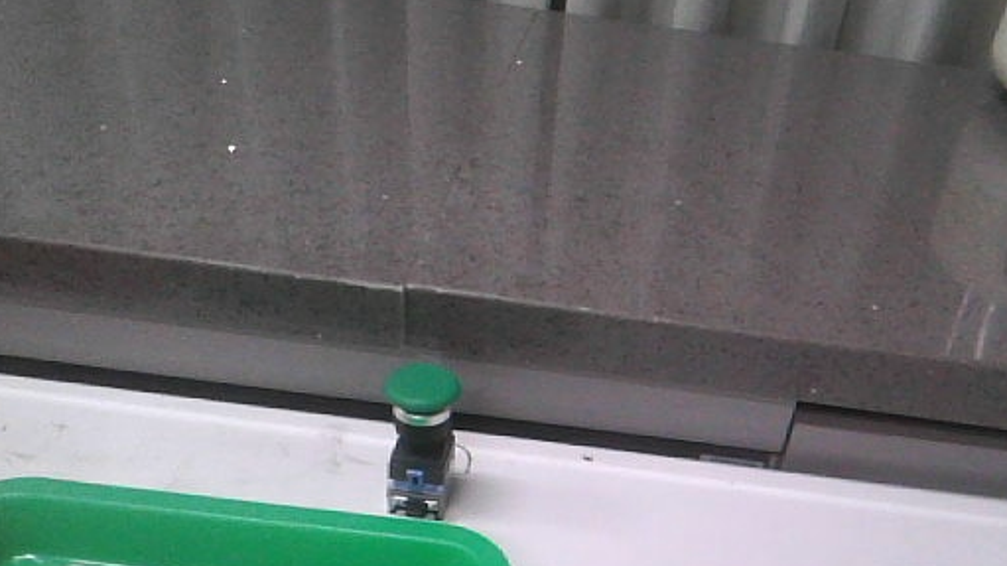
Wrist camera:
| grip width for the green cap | 0.037 metres. |
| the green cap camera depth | 0.481 metres. |
